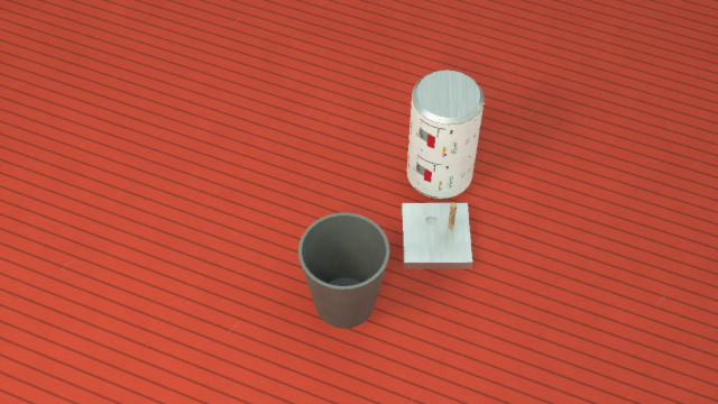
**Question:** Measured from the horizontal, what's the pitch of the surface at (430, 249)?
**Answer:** Approx. 0°

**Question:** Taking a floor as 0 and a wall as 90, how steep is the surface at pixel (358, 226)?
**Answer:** Approx. 82°

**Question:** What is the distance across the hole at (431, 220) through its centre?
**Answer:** Approx. 1.1 centimetres

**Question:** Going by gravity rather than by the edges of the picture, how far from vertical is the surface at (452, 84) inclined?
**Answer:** Approx. 90°

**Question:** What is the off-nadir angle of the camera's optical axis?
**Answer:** Approx. 36°

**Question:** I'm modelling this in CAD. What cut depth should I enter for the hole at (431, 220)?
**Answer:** Approx. 0.4 centimetres

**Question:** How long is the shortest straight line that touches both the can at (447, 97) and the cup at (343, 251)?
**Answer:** Approx. 10.4 centimetres

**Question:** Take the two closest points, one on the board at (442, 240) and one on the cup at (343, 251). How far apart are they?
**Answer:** Approx. 3.7 centimetres

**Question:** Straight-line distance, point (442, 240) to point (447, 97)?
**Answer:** Approx. 13.8 centimetres

